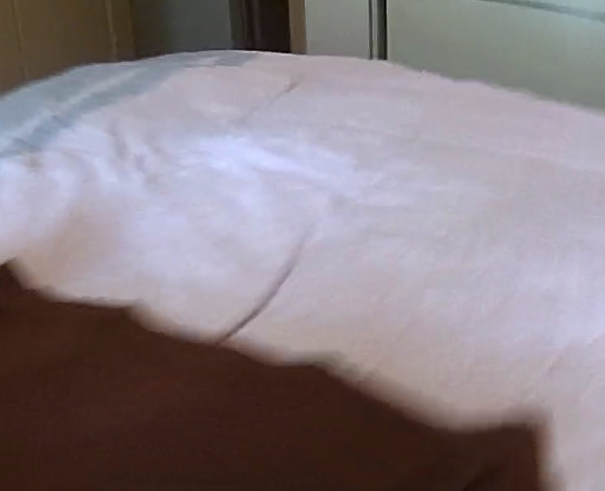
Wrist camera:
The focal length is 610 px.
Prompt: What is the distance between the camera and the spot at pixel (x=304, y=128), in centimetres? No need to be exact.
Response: 93 cm

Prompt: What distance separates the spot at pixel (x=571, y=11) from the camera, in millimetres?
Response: 1745 mm

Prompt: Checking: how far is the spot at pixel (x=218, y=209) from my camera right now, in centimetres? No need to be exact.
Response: 67 cm

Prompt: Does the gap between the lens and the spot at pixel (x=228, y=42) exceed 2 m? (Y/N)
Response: Y

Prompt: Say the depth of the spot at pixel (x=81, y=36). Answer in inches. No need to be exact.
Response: 94 in

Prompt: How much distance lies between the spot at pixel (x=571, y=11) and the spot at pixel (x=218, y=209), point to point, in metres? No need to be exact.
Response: 1.63 m

